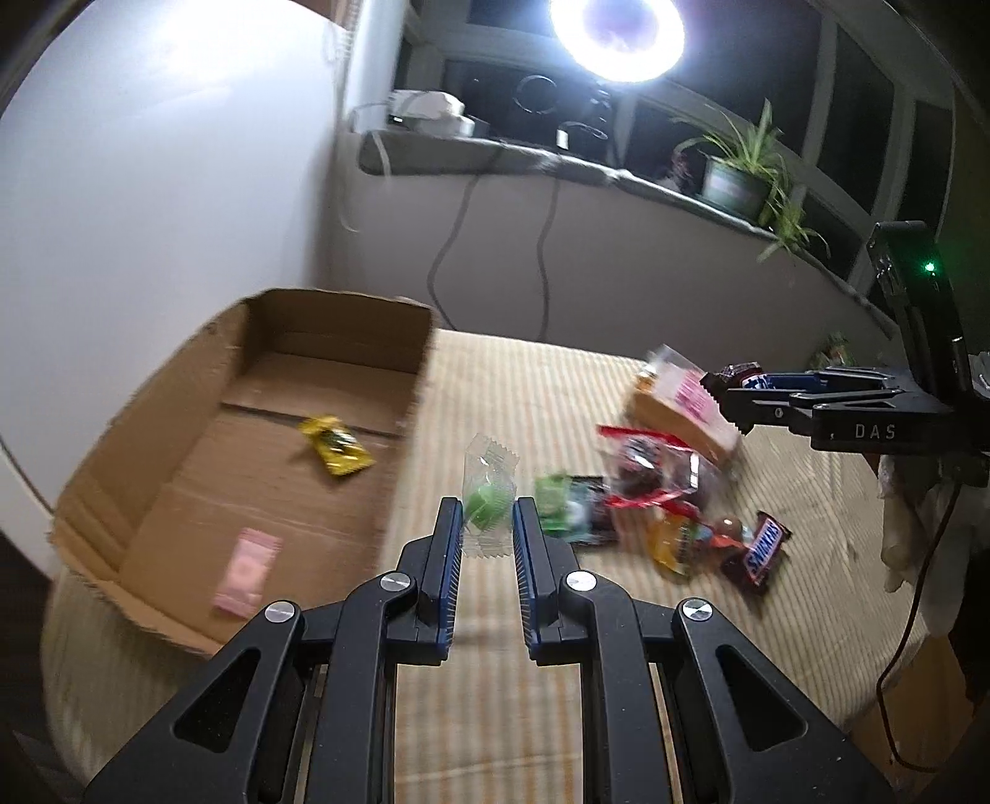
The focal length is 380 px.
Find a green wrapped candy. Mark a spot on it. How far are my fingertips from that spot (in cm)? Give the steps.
Where the fingertips would meet: pixel (486, 510), depth ≈ 13.1 cm
Green wrapped candy: pixel (486, 503), depth ≈ 12.0 cm
Forward = object depth − fingertip depth = 12.0 − 13.1 = -1.1 cm
Right of the fingertips ≈ 0.0 cm
Down from the fingertips ≈ -0.5 cm
Total distance = √(forward² + right² + down²) = √((-1.1)² + 0.0² + (-0.5)²) = 1.2 cm
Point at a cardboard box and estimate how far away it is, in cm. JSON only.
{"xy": [205, 446], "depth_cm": 20.8}
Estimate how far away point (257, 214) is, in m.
0.350
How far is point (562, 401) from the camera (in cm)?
31.9
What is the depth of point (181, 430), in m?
0.195
